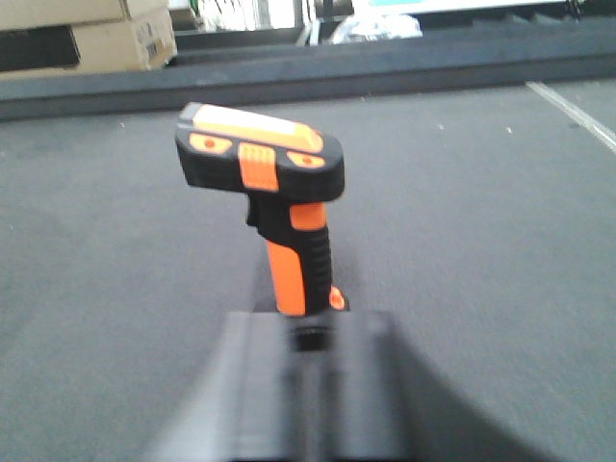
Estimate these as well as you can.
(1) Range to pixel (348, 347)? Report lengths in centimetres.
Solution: I'd estimate 10 cm.
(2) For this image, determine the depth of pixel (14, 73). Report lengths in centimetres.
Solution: It's roughly 92 cm from the lens.
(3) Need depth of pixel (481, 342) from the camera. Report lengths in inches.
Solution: 14 in.
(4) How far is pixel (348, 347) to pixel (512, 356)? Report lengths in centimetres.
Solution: Straight line: 29 cm.
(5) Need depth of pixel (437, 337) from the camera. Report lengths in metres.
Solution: Maybe 0.37 m.
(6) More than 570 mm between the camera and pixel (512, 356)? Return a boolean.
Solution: False
